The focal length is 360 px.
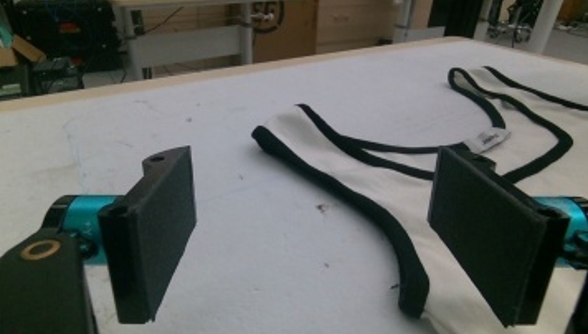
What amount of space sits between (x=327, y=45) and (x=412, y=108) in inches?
92.93

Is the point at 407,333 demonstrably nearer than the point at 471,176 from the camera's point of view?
No

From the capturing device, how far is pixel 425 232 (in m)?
0.20

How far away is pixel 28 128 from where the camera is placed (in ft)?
0.92

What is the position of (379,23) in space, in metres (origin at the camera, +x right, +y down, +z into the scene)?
(0.624, -1.053, 2.659)

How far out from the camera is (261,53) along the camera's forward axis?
7.456 feet

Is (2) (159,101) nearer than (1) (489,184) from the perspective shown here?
No

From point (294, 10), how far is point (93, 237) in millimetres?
2410

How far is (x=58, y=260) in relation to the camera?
59 millimetres

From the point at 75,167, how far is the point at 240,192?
0.12 meters

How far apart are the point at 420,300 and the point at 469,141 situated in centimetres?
17.9

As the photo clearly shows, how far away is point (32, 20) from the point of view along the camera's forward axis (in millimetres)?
1989

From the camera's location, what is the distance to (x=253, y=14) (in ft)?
6.71

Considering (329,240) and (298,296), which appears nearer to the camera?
(298,296)

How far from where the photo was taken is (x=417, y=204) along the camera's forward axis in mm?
218

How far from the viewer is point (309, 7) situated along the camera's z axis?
230.9cm

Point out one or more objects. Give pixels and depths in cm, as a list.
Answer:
- small white fabric label (489, 139): 29.3 cm

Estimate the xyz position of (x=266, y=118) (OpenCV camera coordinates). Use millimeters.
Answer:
(-24, -43, 313)
